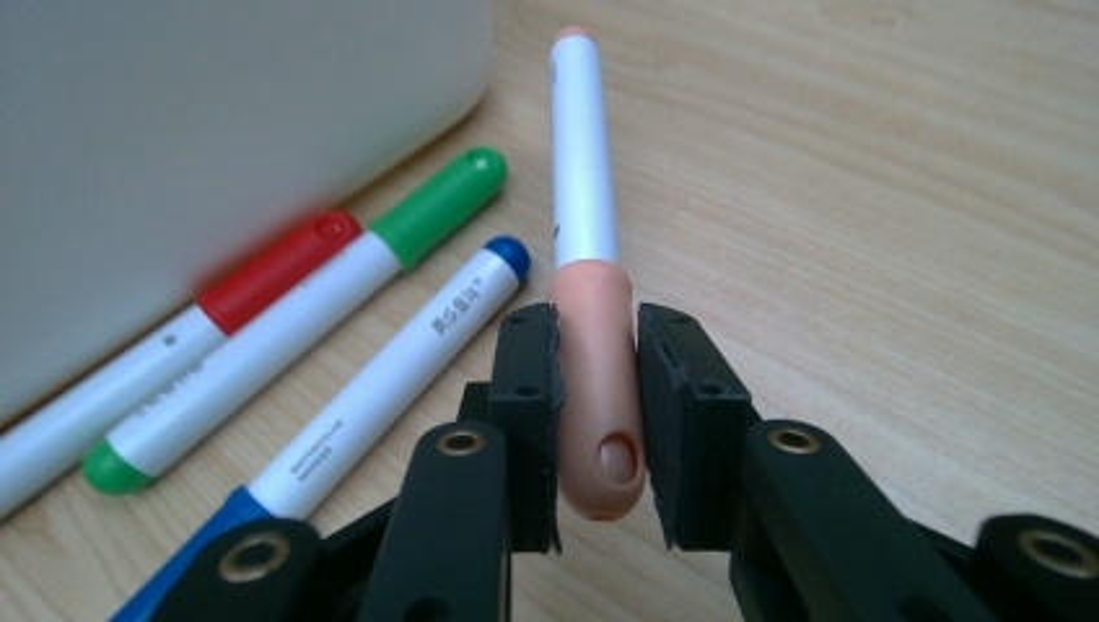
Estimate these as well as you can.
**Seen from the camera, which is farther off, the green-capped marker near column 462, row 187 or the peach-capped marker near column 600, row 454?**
green-capped marker

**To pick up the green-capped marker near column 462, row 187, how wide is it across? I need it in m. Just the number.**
0.016

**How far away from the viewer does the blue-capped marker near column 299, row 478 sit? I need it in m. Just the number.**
0.125

